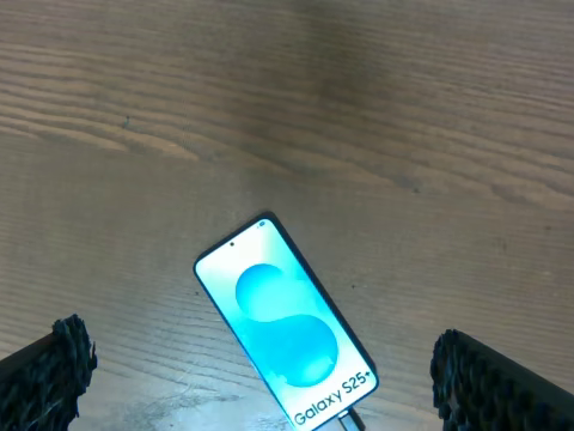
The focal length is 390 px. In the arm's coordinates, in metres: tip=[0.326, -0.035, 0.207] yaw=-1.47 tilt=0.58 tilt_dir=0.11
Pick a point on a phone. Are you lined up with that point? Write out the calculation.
Phone: pixel (301, 346)
Going straight down, the gripper lands at: (260, 294)
Error right in the picture ≈ 0.032 m
Error up in the picture ≈ -0.039 m
Picture right, in the arm's axes = (cos(yaw), sin(yaw)) = (cos(-1.47), sin(-1.47)) = (0.101, -0.995)
Picture up, in the arm's axes = (-sin(yaw), cos(yaw)) = (0.995, 0.101)
Move = error right × picture right + error up × picture up = 0.032 × (0.101, -0.995) + (-0.039) × (0.995, 0.101) = (-0.036, -0.036) m
Target = tip + move = (0.326, -0.035) + (-0.036, -0.036) = (0.290, -0.071) m
Length of the move = √((-0.036)² + (-0.036)²) = 0.051 m
Lined up (within 0.02 m)? 0.051 ≥ 0.02, so no
